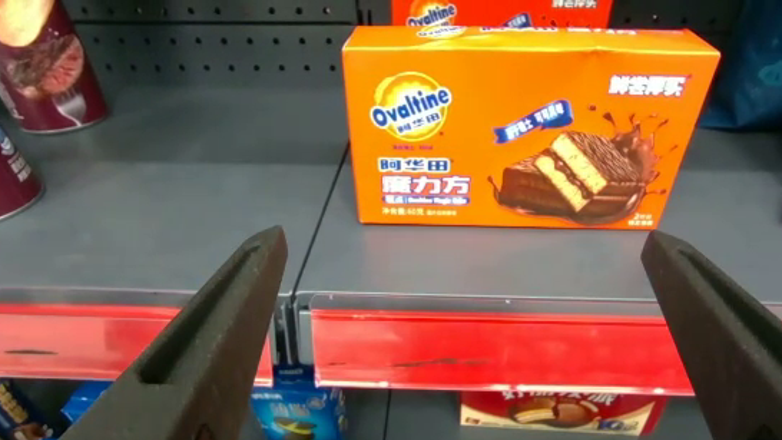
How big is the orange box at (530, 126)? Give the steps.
Actual size ≈ 17.6 cm
Edge pixels: (348, 123), (693, 130)
Size in pixels = √((693 - 348)² + (130 - 123)²) = 345 px
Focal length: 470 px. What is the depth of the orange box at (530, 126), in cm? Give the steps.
Depth = focal length · actual size / size in pixels = 470 · 17.6 / 345 = 24.0 cm
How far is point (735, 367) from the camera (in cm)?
8.4
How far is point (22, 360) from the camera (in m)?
0.254
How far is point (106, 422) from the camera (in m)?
0.066
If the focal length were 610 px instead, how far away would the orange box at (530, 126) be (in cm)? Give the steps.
Depth = focal length · actual size / size in pixels = 610 · 17.6 / 345 = 31.1 cm
